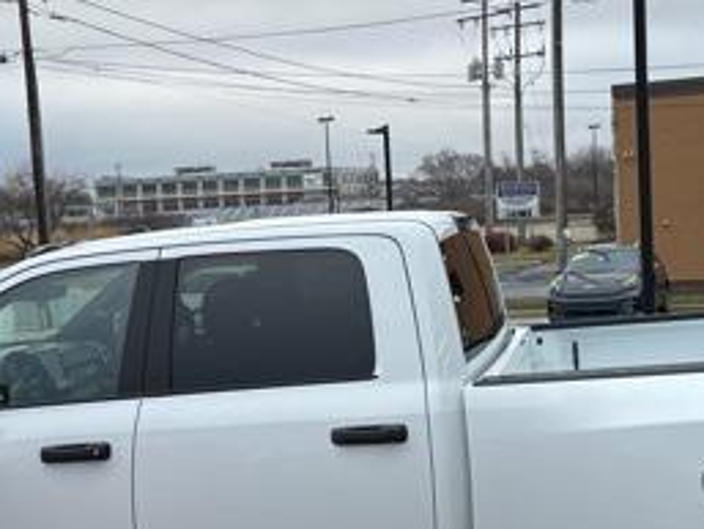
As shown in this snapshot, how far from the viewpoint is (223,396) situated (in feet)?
14.0

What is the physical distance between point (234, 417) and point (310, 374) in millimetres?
276

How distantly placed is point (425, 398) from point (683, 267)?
3344cm

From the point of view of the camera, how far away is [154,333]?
4417mm

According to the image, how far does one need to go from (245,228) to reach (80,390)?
2.49 feet

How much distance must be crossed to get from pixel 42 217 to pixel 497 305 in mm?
31048

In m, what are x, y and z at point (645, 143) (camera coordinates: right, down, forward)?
(3.03, -1.24, 13.80)

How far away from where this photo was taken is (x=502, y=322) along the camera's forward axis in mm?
5345

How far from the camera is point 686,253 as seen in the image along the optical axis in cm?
3628

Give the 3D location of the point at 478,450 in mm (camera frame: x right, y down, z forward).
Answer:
(381, 562, 4026)

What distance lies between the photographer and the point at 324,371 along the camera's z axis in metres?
4.23

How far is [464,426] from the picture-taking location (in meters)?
4.08

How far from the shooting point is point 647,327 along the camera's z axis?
5.65 meters

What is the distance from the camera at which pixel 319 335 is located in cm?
429

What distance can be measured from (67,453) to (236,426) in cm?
56

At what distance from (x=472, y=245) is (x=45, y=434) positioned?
69.1 inches

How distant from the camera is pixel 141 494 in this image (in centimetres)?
425

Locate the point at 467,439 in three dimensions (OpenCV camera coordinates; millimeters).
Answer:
(350, 533, 4055)
